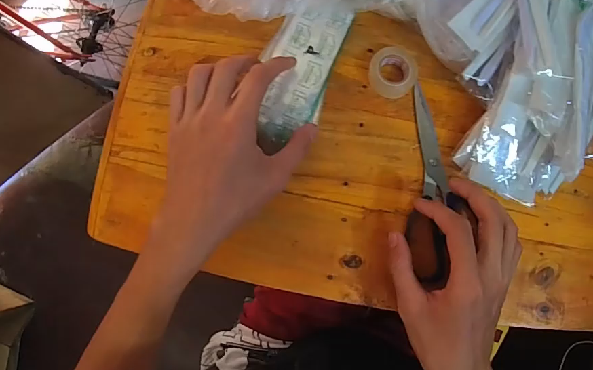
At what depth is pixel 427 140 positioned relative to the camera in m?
0.37

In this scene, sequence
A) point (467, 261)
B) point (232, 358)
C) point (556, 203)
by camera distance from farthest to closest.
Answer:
1. point (232, 358)
2. point (556, 203)
3. point (467, 261)

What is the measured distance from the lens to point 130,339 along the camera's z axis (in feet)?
1.02

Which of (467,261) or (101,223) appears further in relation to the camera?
(101,223)

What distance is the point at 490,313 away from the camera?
28.3 centimetres

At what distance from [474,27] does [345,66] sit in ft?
0.41

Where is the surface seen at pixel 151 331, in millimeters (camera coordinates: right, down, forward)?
(-120, 123, 317)

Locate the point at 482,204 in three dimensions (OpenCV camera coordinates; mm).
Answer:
(146, 16, 306)

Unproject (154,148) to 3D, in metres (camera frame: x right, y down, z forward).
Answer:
(-0.136, -0.035, 0.382)

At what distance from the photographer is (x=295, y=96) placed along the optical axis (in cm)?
37.1

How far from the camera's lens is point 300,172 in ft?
1.24

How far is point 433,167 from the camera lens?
0.36 meters

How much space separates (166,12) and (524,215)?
0.41 meters

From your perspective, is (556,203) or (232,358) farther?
(232,358)

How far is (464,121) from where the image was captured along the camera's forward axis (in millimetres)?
369

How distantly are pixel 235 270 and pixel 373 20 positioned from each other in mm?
271

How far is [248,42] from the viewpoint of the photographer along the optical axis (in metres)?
0.39

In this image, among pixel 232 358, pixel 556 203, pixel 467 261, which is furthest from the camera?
pixel 232 358

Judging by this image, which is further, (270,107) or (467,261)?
(270,107)

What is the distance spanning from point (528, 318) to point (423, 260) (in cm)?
13.5

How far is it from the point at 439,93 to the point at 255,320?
34.5cm

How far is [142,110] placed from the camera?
0.39m

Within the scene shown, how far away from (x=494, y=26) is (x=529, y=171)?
0.432 ft
